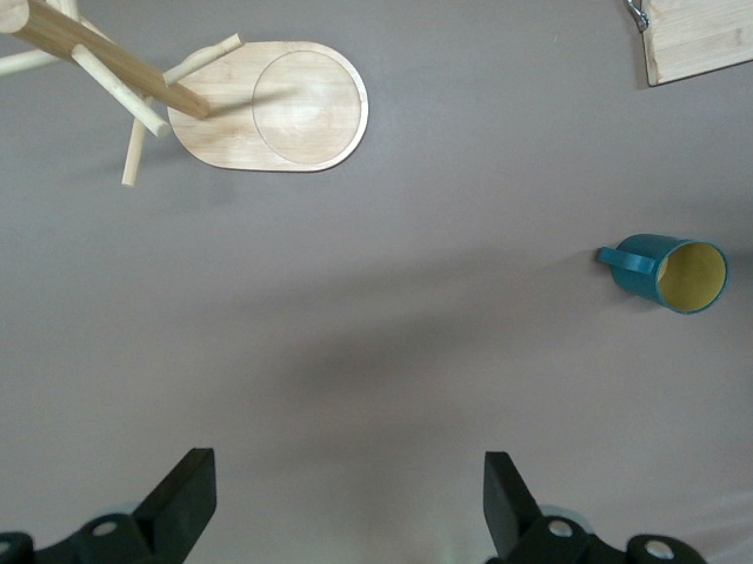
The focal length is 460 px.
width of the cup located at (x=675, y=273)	8 cm
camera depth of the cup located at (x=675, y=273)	55 cm
